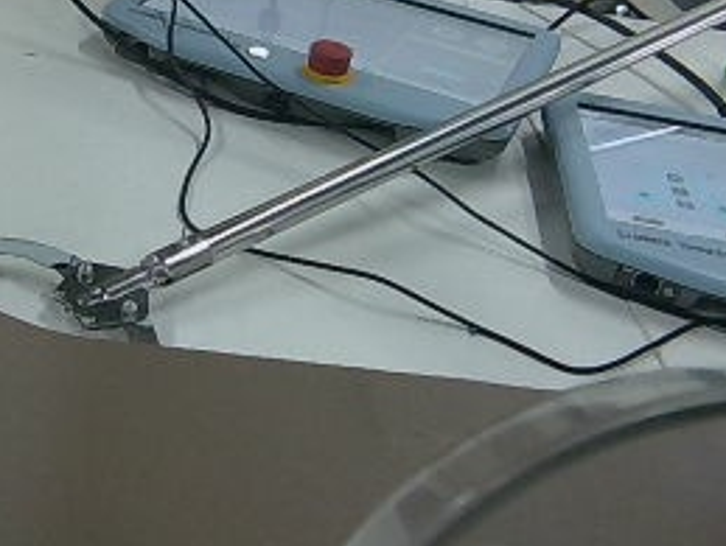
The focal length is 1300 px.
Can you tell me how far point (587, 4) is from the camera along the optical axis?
1080 millimetres

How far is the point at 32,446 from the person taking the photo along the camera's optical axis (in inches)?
15.82

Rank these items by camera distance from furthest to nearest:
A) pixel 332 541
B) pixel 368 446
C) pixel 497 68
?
pixel 497 68 → pixel 368 446 → pixel 332 541

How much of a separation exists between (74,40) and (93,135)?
13.5 cm

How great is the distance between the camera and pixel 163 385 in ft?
1.450

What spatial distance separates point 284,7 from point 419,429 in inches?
21.03

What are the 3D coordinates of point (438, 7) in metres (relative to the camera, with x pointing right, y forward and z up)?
(0.057, 0.976, 0.199)

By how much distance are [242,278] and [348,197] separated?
0.276 ft

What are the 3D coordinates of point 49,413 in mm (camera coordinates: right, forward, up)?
(-101, 417, -46)

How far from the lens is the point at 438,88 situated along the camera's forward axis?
85.4 centimetres

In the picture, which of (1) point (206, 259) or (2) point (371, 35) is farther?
(2) point (371, 35)

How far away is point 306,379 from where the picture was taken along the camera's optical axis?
1.510ft

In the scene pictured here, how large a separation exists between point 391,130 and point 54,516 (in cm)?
49.8

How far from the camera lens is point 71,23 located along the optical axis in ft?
2.949

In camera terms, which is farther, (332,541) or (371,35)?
(371,35)

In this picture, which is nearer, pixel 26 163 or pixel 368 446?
pixel 368 446

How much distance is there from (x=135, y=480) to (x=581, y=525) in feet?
0.652

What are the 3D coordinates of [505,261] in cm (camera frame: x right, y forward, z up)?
(7.9, 75.3, 0.7)

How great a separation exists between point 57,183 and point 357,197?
177mm

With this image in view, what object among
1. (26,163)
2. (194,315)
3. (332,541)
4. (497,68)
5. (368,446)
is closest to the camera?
(332,541)

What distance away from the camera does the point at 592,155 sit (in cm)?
82.2

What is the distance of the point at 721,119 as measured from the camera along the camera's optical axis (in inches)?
35.39

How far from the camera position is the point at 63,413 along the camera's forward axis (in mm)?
418
